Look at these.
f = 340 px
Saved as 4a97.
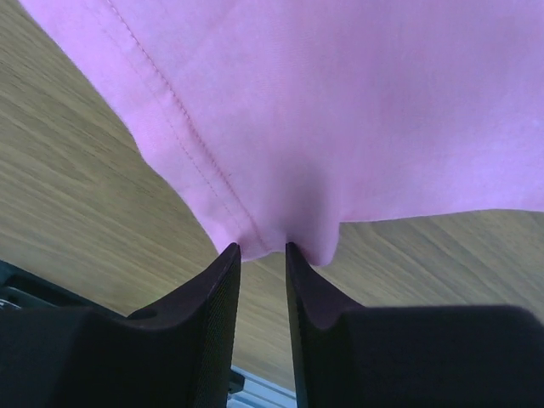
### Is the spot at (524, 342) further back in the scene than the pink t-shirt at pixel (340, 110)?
no

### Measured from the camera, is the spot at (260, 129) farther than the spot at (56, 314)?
yes

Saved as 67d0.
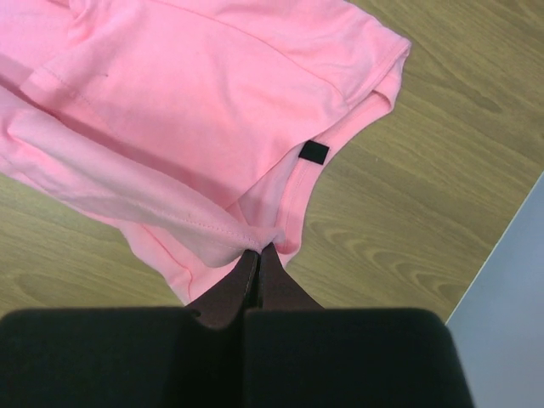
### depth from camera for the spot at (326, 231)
0.297 m

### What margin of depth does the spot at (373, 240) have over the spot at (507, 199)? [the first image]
0.026 m

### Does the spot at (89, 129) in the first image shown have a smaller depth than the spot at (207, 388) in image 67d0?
no

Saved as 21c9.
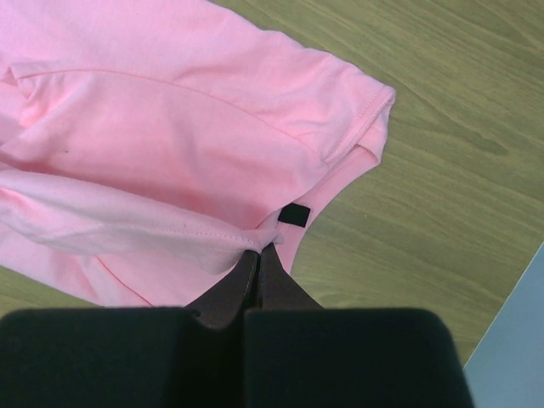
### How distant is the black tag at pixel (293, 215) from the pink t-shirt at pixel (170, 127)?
0.107 m

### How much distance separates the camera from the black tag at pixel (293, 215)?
0.251 m

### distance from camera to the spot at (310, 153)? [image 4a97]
0.121 m

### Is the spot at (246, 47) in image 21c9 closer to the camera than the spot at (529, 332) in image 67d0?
yes

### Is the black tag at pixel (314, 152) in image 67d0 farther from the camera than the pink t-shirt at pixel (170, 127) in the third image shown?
yes

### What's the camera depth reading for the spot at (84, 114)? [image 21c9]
0.223 m

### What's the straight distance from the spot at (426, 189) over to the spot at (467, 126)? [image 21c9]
0.057 m

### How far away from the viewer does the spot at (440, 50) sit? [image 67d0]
0.279 m

